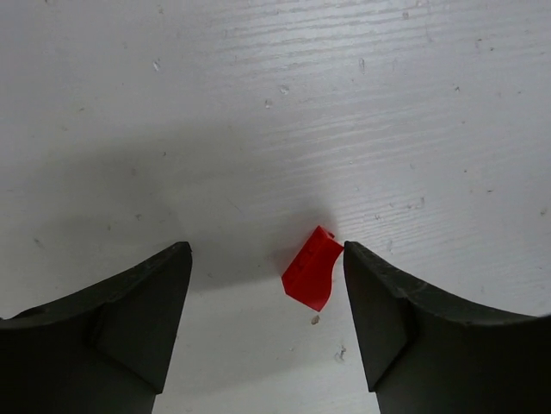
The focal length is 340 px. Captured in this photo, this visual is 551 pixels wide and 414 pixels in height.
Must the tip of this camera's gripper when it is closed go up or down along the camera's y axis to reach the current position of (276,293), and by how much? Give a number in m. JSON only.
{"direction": "down", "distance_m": 0.023}

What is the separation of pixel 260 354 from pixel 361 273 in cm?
8.4

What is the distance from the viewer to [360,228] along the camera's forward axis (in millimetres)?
159

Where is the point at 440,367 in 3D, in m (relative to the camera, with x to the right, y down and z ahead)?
(0.031, 0.029, 0.063)

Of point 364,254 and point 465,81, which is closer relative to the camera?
point 364,254

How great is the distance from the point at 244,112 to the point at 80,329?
98 millimetres

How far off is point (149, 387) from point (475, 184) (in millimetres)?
161

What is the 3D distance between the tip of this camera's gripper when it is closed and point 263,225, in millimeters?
11

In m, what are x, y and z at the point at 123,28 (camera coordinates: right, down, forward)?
(-0.057, -0.067, 0.123)

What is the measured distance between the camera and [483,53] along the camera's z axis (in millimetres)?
142

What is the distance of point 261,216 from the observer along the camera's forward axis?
0.151 m

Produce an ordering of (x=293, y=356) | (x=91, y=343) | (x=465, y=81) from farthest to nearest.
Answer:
(x=293, y=356)
(x=465, y=81)
(x=91, y=343)

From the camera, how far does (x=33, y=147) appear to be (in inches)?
5.15

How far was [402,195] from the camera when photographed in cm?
15.7

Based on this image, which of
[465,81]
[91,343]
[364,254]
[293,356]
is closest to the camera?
[91,343]

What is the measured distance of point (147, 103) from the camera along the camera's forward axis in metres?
0.132

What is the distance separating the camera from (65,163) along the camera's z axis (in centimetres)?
13.4

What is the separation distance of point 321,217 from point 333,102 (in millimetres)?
51

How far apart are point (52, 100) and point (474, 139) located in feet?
0.586

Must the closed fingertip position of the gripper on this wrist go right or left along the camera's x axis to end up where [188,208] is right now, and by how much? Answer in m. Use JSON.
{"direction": "left", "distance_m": 0.033}

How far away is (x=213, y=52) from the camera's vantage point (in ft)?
0.424

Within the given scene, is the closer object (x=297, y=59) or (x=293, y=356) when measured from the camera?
(x=297, y=59)

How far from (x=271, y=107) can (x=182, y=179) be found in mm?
48

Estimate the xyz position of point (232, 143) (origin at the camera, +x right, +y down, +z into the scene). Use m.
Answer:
(-0.019, -0.028, 0.140)

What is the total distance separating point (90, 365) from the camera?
0.073 metres

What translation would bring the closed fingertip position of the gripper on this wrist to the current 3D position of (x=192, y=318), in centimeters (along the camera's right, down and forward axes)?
(-3.5, 3.5, 1.3)

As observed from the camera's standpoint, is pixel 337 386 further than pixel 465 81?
Yes
